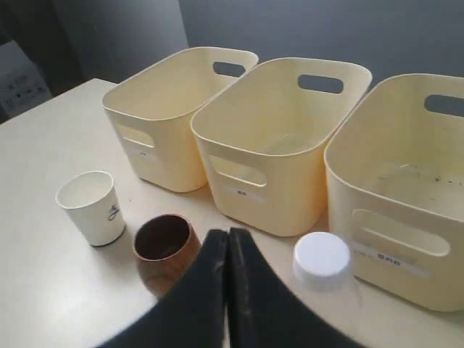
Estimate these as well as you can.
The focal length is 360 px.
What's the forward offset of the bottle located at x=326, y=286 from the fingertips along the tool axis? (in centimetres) 10 centimetres
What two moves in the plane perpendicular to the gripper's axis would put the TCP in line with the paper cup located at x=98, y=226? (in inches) 7 inches left and 7 inches down
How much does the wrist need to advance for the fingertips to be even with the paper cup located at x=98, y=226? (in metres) 0.31 metres
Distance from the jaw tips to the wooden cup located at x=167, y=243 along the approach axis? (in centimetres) 27 centimetres
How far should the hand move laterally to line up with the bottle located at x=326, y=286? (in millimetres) 66 millimetres right
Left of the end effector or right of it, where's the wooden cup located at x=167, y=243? Left
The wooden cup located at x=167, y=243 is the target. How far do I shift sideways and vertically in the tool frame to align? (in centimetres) 7 centimetres left and 18 centimetres down
